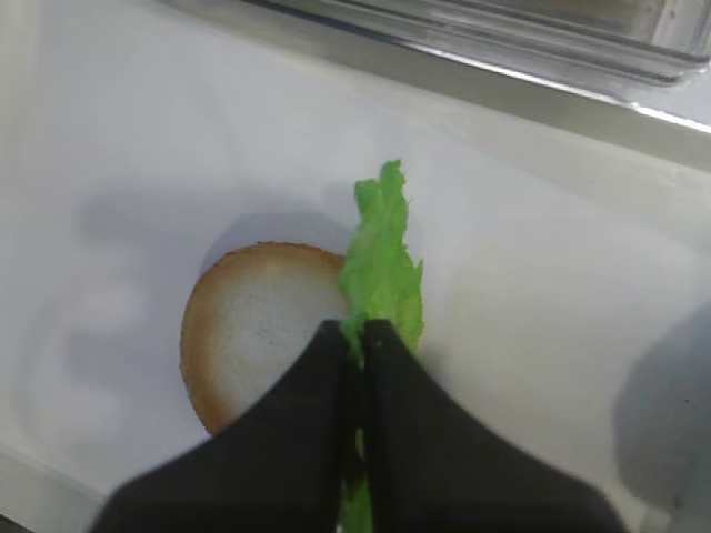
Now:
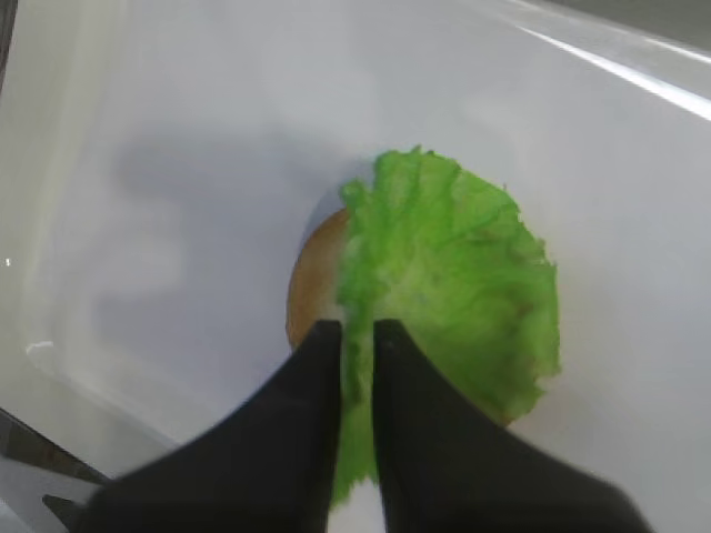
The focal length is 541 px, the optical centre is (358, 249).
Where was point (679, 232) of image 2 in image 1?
[500, 262]
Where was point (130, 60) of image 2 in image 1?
[33, 131]
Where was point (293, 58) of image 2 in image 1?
[178, 126]
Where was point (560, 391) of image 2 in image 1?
hidden
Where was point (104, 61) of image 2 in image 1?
[9, 133]
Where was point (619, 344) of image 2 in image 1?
[464, 360]
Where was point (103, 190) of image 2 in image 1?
[10, 249]
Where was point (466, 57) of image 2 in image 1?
[322, 123]
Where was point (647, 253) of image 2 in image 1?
[478, 281]
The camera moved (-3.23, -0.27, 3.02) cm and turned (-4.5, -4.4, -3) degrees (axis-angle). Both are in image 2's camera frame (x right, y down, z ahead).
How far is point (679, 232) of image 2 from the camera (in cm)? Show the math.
Same point in image 1: (500, 262)
Lens distortion: small
Without the rotation = (500, 262) rotated by (4.5, 4.4, 3) degrees = (546, 228)
Shift in x = 546 - 679 = -133 px
Pixels from centre = 546 - 358 = 188 px
Depth = (focal length × move right - pixels from centre × move ahead) / shift = (541 × (-3.23) - 188 × 3.02) / (-133) = (-1747.43 - 567.76) / (-133) = -2315.19 / (-133) = 17.4 cm
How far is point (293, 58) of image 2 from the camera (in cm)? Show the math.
Same point in image 1: (178, 126)
Lens distortion: small
Without the rotation = (178, 126) rotated by (4.5, 4.4, 3) degrees = (227, 75)
Shift in x = 227 - 293 = -66 px
Pixels from centre = 227 - 358 = -131 px
Depth = (focal length × move right - pixels from centre × move ahead) / shift = (541 × (-3.23) - (-131) × 3.02) / (-66) = (-1747.43 - (-395.62)) / (-66) = -1351.81 / (-66) = 20.5 cm
